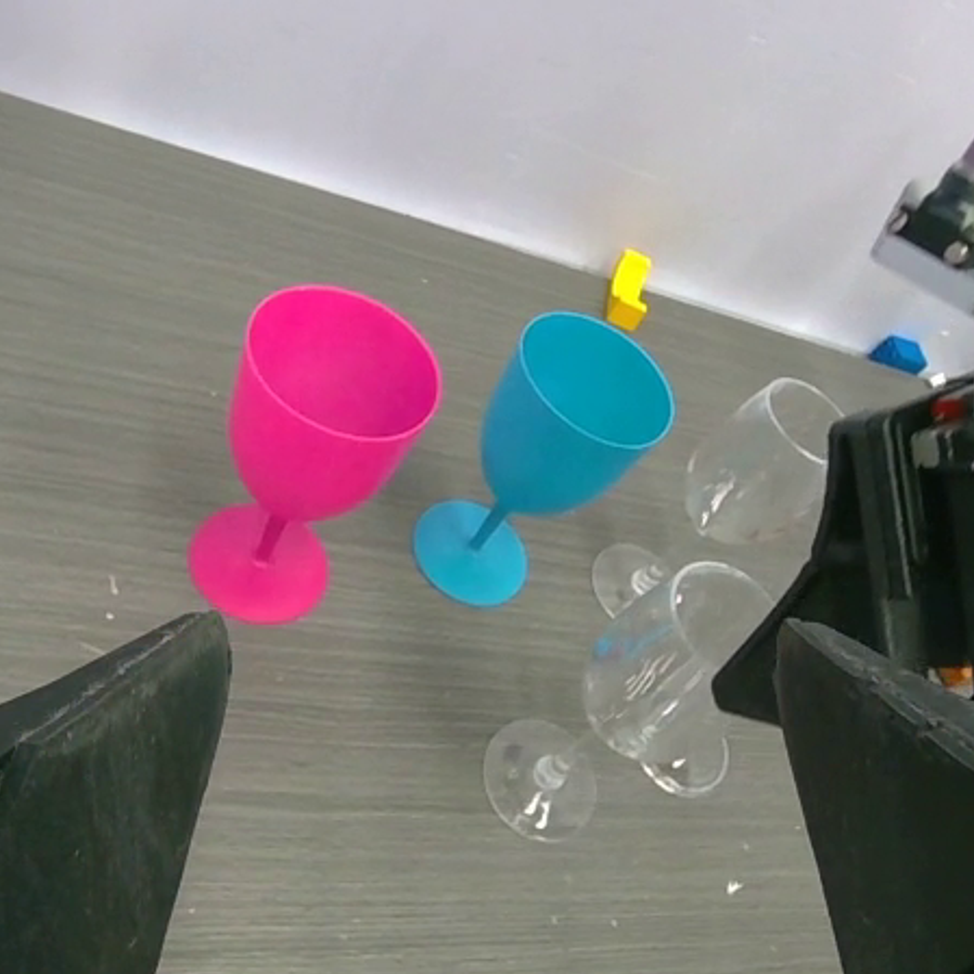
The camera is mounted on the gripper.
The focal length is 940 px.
Operator: To decrease the gap between the blue plastic goblet located at (582, 369) and the pink plastic goblet located at (335, 402) by moving only the blue plastic goblet located at (582, 369), do I sweep it left or right in the image?
Robot: left
Operator: Sweeping the blue plastic goblet located at (582, 369) closer to the pink plastic goblet located at (335, 402): fingers go on which side of the blue plastic goblet located at (582, 369), left or right, in the camera view?
Robot: right
